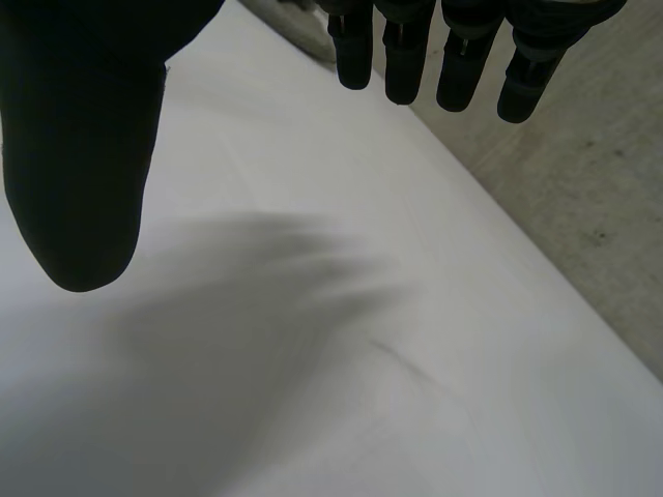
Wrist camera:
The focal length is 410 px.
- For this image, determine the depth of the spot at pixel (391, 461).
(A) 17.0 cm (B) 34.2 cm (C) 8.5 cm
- A
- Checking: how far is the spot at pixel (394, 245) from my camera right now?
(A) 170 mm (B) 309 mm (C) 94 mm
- B
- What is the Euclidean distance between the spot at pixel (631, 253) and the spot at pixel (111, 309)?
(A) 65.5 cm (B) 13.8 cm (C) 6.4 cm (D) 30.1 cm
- A
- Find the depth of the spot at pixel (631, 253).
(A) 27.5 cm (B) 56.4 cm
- B
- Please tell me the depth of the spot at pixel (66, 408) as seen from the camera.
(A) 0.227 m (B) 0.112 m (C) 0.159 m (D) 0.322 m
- B
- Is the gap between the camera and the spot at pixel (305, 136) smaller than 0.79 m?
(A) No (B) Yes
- B
